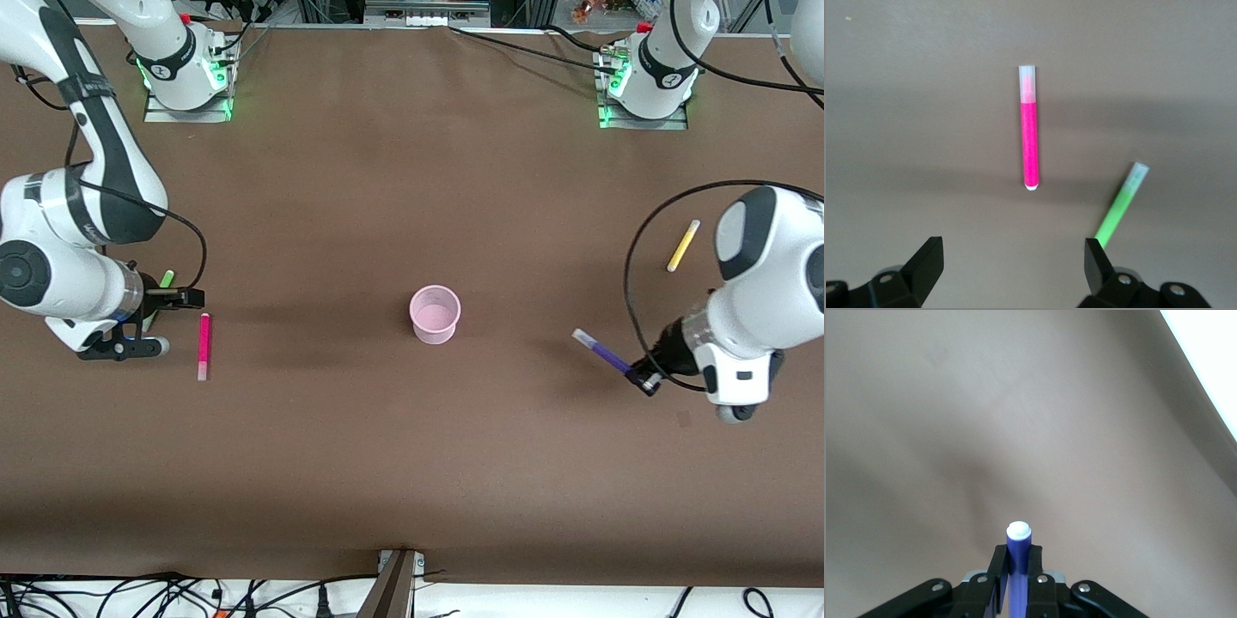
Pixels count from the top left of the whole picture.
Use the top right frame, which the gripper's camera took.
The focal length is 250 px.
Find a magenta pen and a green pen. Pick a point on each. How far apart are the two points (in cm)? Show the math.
Magenta pen: at (1030, 134), depth: about 25.8 cm
Green pen: at (1121, 206), depth: about 28.4 cm
Difference across the image: about 13.2 cm
Depth difference = 28.4 - 25.8 = 2.6 cm
Total distance = sqrt(difference across the image^2 + depth difference^2) = sqrt(13.2^2 + 2.6^2) = 13.5 cm
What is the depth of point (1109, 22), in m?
0.229
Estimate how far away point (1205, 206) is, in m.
0.290
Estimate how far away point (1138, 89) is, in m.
0.249
